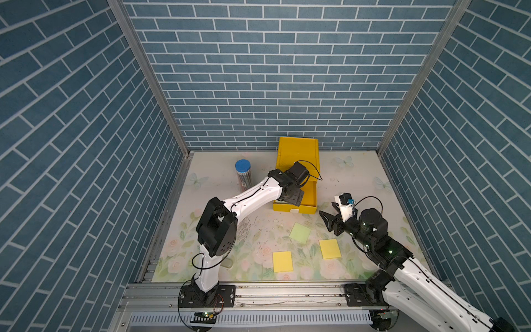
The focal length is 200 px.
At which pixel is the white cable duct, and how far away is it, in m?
(135, 318), 0.711 m
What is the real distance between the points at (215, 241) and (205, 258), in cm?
9.2
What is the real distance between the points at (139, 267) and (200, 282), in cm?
42.1
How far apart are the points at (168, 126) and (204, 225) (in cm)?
78.0
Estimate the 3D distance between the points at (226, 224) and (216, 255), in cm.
9.8
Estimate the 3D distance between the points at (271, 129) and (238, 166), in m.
0.358
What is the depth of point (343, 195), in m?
0.662
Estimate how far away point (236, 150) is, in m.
1.280
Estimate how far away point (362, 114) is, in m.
1.082
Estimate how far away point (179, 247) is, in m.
0.875
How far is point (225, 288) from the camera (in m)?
0.765
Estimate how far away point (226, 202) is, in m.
0.519
